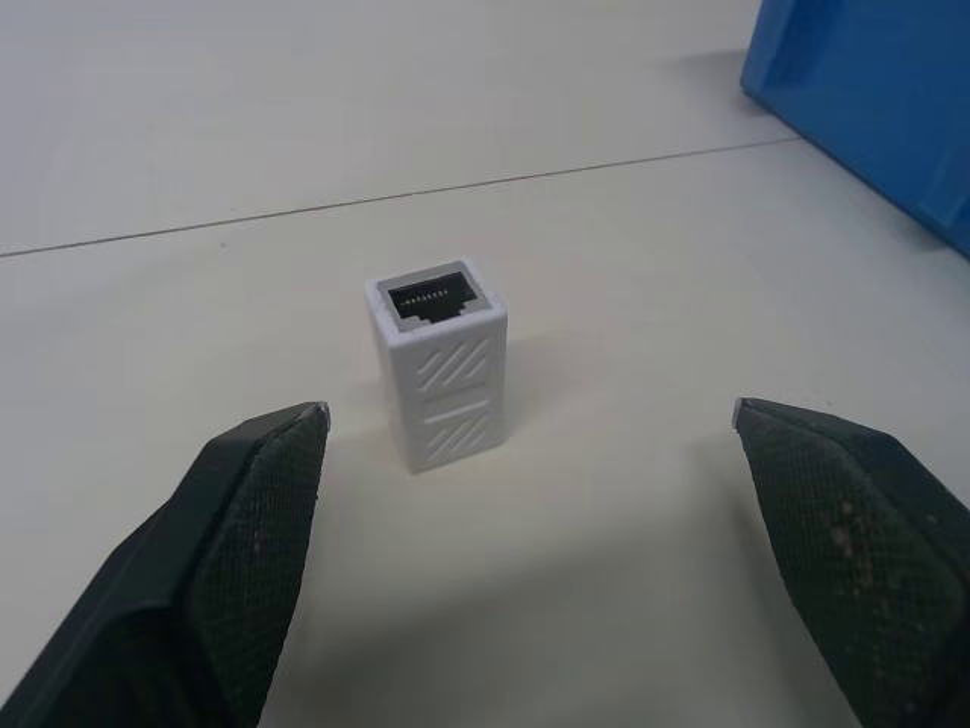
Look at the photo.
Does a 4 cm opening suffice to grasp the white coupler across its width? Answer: yes
